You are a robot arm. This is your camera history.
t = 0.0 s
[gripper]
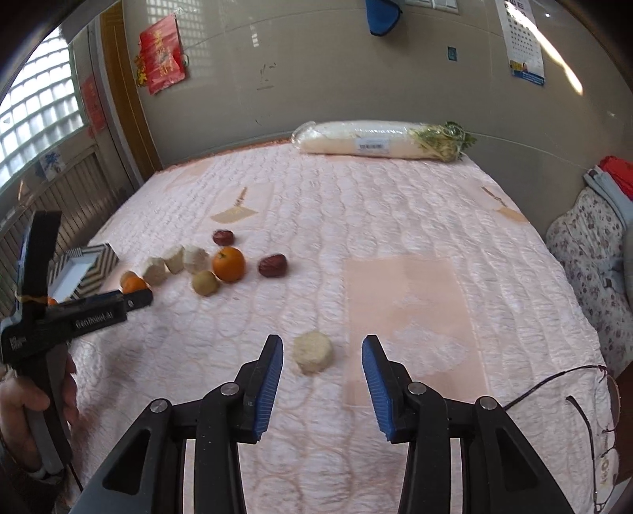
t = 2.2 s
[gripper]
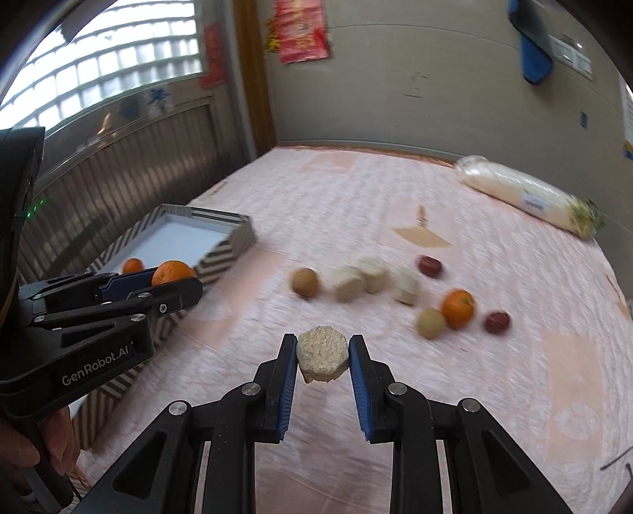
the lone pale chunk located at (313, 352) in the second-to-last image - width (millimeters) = 28
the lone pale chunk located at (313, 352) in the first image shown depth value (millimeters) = 154
